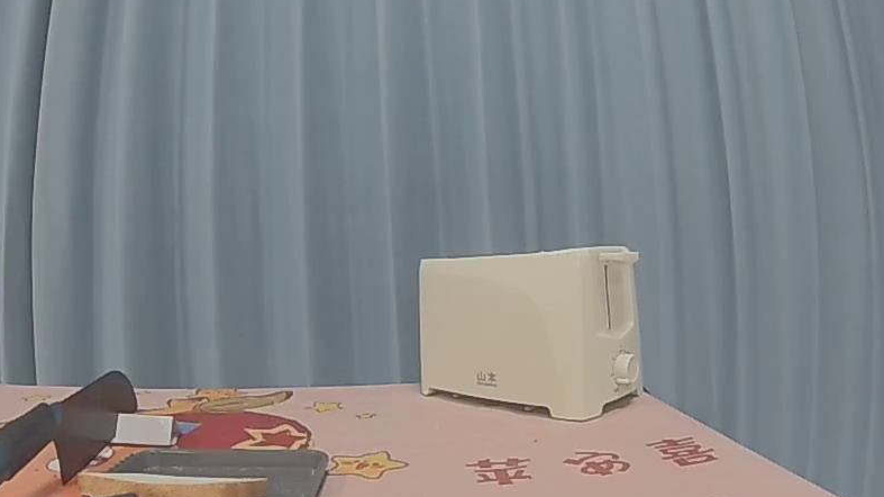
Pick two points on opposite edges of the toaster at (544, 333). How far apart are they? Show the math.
Actual span: about 23.4 cm
Opposite edges: (421, 336), (637, 332)
Span in the image = sqrt((637 - 421)^2 + (336 - 332)^2) = 216 px
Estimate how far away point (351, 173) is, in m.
1.228
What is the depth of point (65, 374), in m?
1.155
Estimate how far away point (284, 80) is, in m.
1.237
